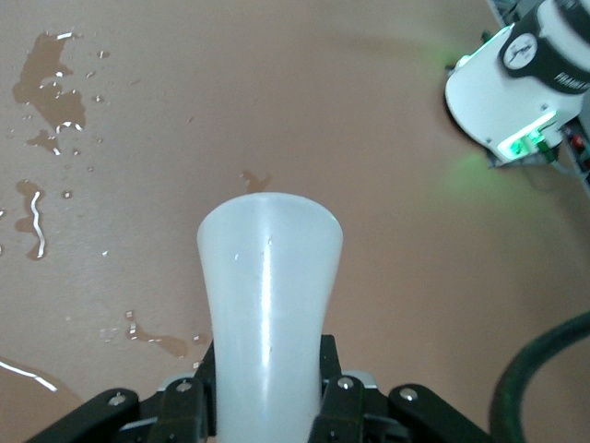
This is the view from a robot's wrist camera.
Does pixel (386, 271) or the sauce bottle at (270, 286) sit farther from the camera?

Pixel (386, 271).

I'd like to know the distance between pixel (76, 339) and the sauce bottle at (270, 286). A rough figure will do.

Roughly 24 cm.

Measure how much further back pixel (490, 275) is relative to pixel (111, 301). A rough figure will do.

Roughly 15 cm.

Is it the case that pixel (396, 208) is closer to the camera than pixel (194, 361)? Answer yes or no.

No.

Guess how far pixel (76, 339) is from the lens. A rough figure will do.

Roughly 28 cm.

I'd like the distance from the camera to pixel (135, 359). A rough figure will do.

Roughly 29 cm.

